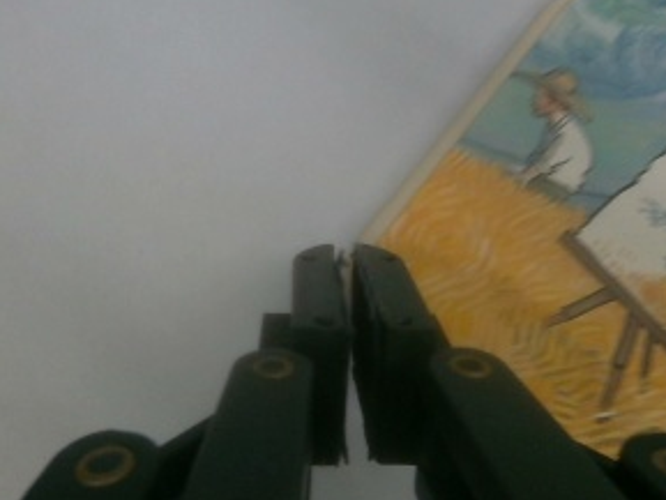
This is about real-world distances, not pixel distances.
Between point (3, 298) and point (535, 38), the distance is 0.153 meters.
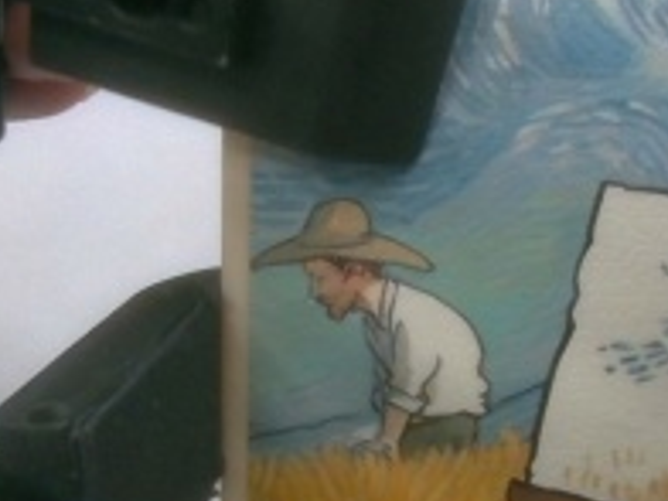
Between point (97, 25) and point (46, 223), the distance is 0.272 meters.
